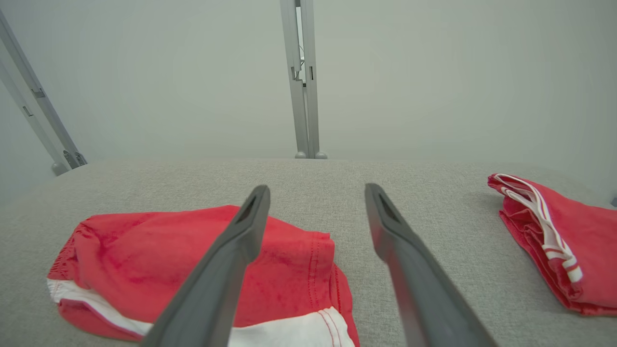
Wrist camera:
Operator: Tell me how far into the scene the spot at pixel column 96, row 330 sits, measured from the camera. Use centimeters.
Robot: 20.1 cm
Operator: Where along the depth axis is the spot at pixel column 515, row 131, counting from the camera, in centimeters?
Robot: 63.3 cm
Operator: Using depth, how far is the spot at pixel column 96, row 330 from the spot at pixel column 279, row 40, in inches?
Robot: 26.5 in
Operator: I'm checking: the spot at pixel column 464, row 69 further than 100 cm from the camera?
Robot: No
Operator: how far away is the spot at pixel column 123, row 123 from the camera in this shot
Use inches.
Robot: 34.5 in
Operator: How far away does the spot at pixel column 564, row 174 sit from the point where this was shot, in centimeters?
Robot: 39.3 cm
